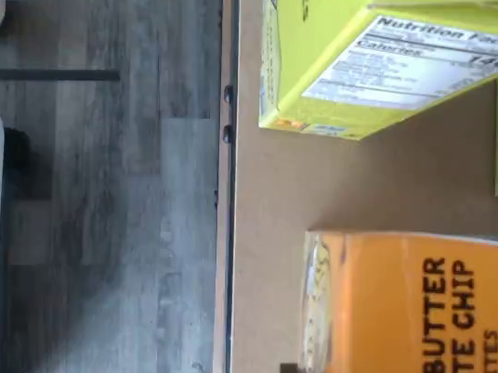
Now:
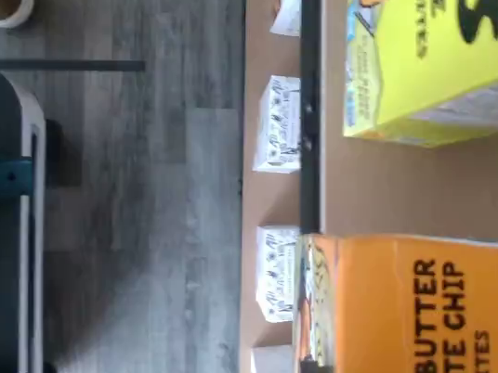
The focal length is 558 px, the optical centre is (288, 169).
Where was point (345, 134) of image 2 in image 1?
[260, 125]
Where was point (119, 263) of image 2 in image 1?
[89, 278]
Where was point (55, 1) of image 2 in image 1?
[28, 9]
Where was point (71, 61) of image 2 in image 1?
[43, 70]
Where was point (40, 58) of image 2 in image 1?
[11, 68]
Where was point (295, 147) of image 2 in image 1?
hidden
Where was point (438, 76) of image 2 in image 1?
[315, 38]
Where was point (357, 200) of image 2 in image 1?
[275, 199]
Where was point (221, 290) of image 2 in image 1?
[196, 307]
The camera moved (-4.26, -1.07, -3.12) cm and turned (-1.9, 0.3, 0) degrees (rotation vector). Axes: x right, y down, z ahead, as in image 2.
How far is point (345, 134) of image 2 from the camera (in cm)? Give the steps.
Same point in image 1: (260, 125)
Lens distortion: small
With the camera's turn undone = (260, 125) rotated by (1.9, -0.3, 0) degrees = (257, 106)
Disparity in x = 257 - 345 = -88 px
Pixels from centre = 257 - 288 = -31 px
Depth = (focal length · move right - pixels from centre · move ahead) / disparity = (558 · (-4.26) - (-31) · (-3.12)) / (-88) = (-2377.08 - 96.72) / (-88) = -2473.8 / (-88) = 28.1 cm
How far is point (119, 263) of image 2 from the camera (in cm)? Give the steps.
Same point in image 1: (89, 278)
Lens distortion: small
With the camera's turn undone = (89, 278) rotated by (1.9, -0.3, 0) degrees = (87, 259)
Disparity in x = 87 - 119 = -32 px
Pixels from centre = 87 - 288 = -201 px
Depth = (focal length · move right - pixels from centre · move ahead) / disparity = (558 · (-4.26) - (-201) · (-3.12)) / (-32) = (-2377.08 - 627.12) / (-32) = -3004.2 / (-32) = 93.9 cm
